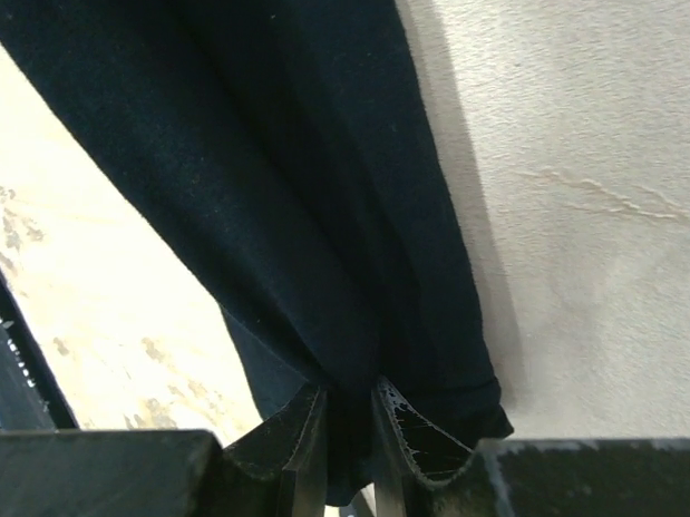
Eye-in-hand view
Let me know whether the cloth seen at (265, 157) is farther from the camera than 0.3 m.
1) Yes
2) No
2) No
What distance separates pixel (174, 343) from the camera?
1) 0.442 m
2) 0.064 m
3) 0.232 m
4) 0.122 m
3) 0.232 m
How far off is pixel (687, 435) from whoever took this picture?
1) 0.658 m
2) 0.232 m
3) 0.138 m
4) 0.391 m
3) 0.138 m
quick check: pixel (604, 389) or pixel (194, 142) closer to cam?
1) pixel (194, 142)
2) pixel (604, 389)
1) pixel (194, 142)
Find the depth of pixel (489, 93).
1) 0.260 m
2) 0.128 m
2) 0.128 m
